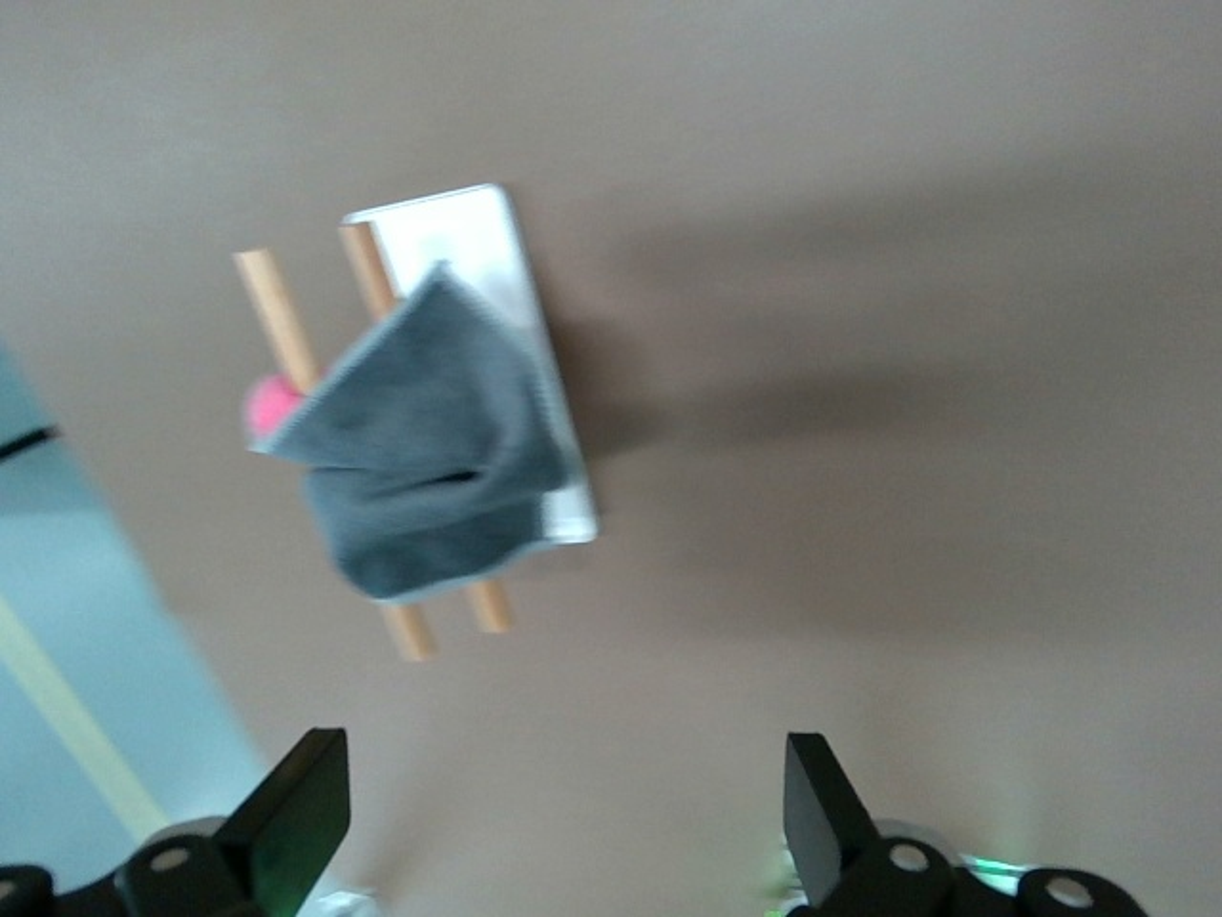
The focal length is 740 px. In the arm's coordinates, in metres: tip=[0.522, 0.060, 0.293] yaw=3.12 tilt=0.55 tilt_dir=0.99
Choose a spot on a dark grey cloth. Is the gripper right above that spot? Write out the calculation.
Dark grey cloth: pixel (430, 449)
Going straight down, the gripper lands at: (763, 311)
Gap right in the picture ≈ -0.136 m
Gap up in the picture ≈ -0.038 m
Picture right, in the arm's axes = (cos(yaw), sin(yaw)) = (cos(3.12), sin(3.12)) = (-1.000, 0.022)
Picture up, in the arm's axes = (-sin(yaw), cos(yaw)) = (-0.022, -1.000)
Move = gap right × picture right + gap up × picture up = -0.136 × (-1.000, 0.022) + (-0.038) × (-0.022, -1.000) = (0.137, 0.035) m
Target = tip + move = (0.522, 0.060) + (0.137, 0.035) = (0.659, 0.095) m
Distance to move = √(0.137² + 0.035²) = 0.141 m
Lined up (within 0.02 m)? 0.141 ≥ 0.02, so no
